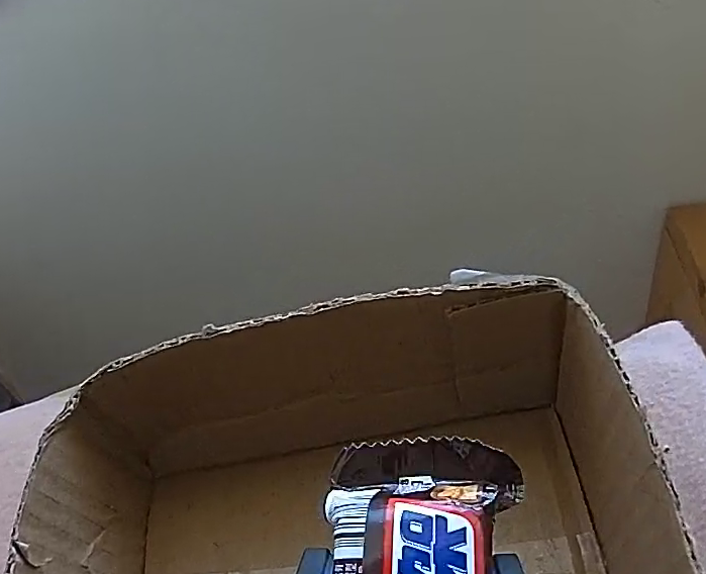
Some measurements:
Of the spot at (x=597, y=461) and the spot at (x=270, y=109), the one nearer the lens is the spot at (x=597, y=461).
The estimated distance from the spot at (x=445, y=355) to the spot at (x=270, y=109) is 44.4 centimeters.
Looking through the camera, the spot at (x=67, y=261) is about 71.6 centimeters away.
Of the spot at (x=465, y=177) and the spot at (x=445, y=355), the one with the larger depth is the spot at (x=465, y=177).
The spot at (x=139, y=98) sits 56.5 centimeters from the camera.
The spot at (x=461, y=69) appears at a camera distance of 54.2 centimeters.
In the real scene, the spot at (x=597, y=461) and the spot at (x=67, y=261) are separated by 70.1 centimeters, point to point.
